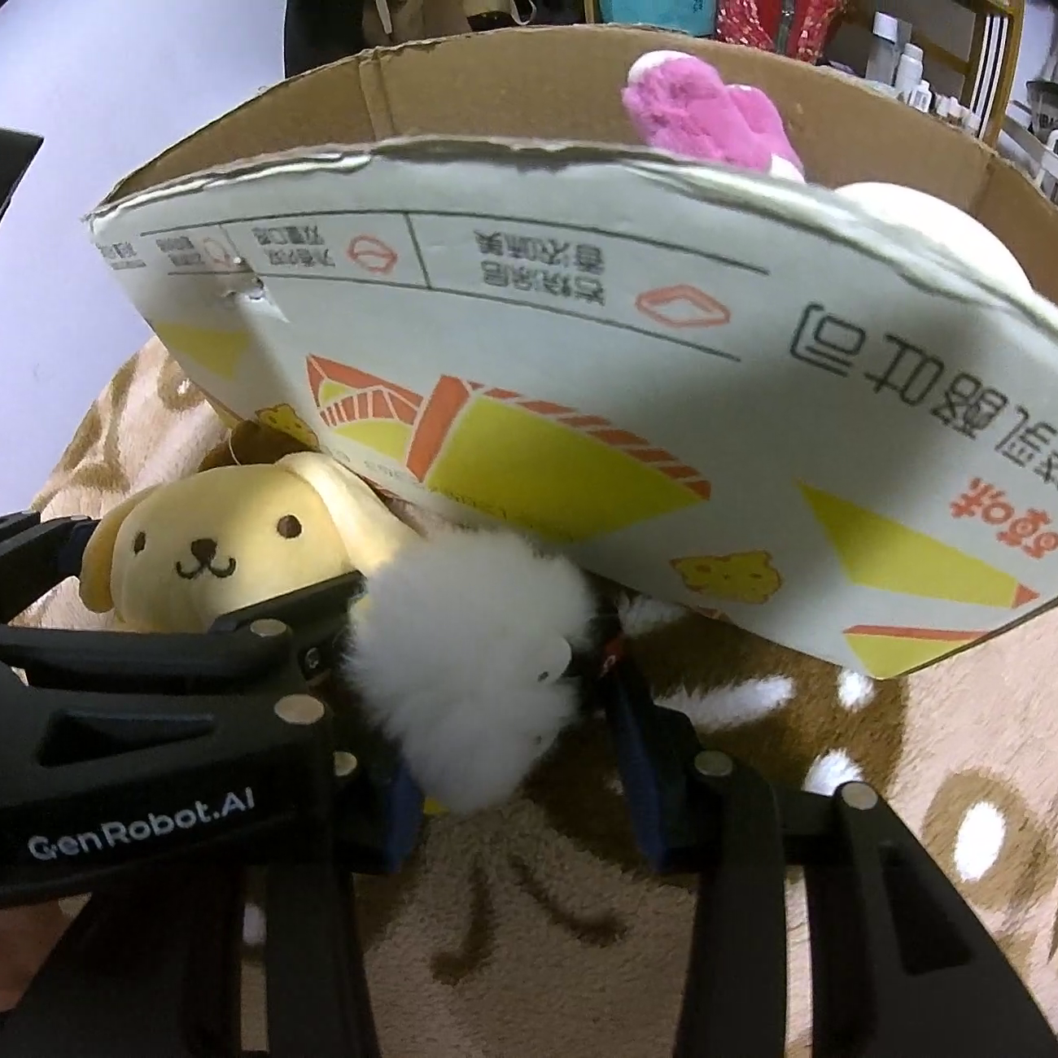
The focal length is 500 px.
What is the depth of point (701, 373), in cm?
5.7
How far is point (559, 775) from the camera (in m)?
0.123
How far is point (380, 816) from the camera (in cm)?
6.7
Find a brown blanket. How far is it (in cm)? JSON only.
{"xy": [525, 934], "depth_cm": 10.5}
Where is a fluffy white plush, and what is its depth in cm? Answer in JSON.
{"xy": [466, 630], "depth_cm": 8.2}
